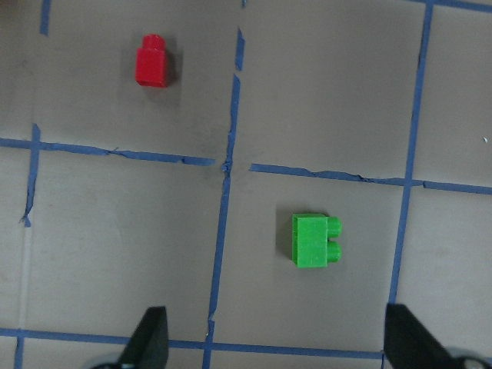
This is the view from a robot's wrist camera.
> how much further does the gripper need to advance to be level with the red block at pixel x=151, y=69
Around 27.0 centimetres
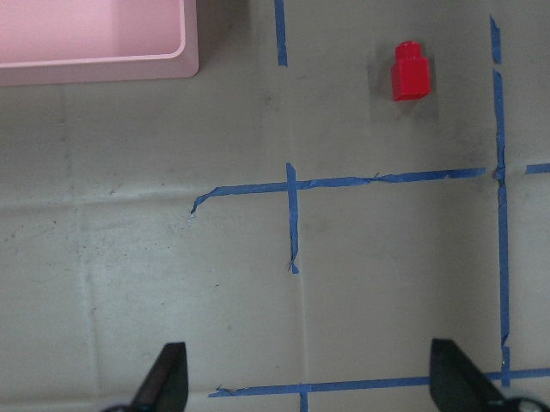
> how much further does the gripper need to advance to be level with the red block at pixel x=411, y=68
Around 27.8 centimetres
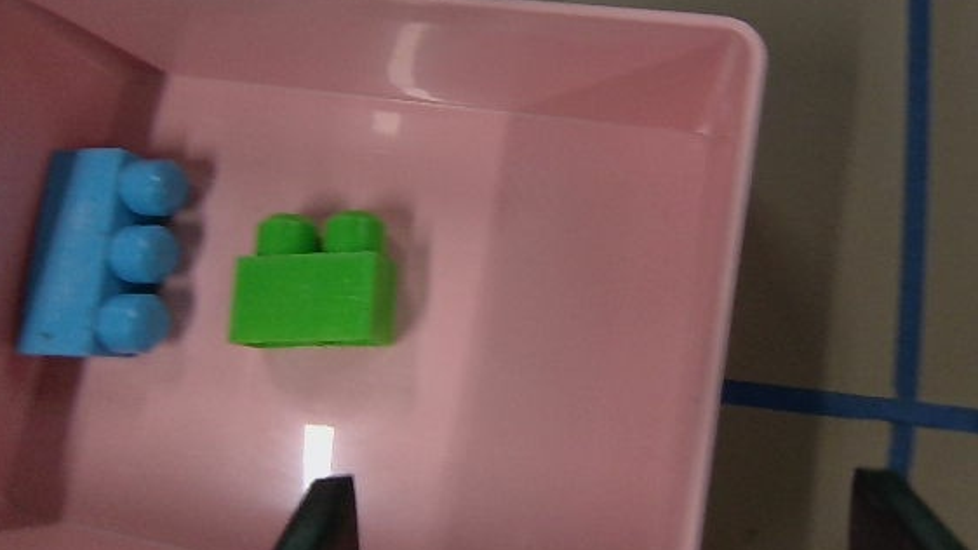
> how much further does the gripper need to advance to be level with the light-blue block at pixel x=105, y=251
Around 20.7 centimetres
